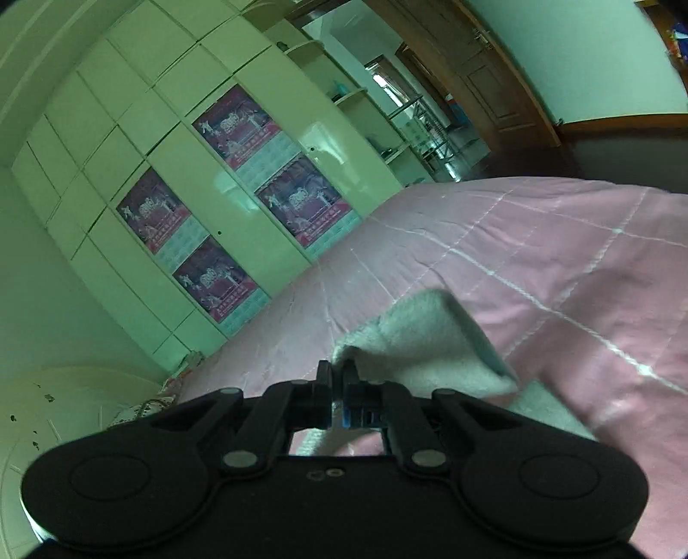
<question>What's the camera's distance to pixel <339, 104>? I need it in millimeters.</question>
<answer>Around 1705 mm.</answer>
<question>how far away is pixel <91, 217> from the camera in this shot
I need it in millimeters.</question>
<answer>Looks like 1654 mm.</answer>
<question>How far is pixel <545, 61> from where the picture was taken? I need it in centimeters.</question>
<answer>The depth is 118.4 cm.</answer>
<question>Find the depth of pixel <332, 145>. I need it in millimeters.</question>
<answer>About 1731 mm.</answer>
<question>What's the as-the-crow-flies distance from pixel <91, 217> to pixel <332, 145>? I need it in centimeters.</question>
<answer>168.0 cm</answer>
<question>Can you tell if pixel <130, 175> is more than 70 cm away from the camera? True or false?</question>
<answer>True.</answer>
